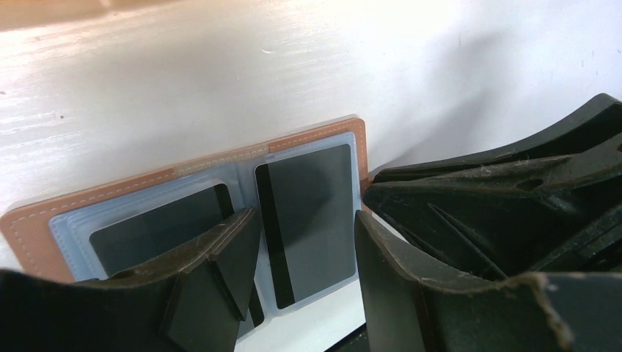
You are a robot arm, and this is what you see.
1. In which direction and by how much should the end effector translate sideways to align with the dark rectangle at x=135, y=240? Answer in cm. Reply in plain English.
7 centimetres left to line up with the dark rectangle at x=135, y=240.
